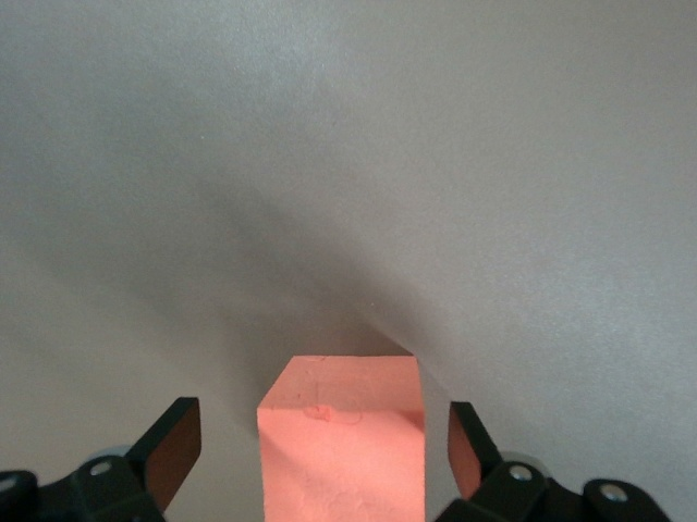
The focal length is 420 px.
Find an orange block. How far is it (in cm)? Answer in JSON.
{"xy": [340, 419], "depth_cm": 14.9}
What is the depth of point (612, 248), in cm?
18.5
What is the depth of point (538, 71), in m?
0.18
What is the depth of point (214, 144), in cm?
20.2
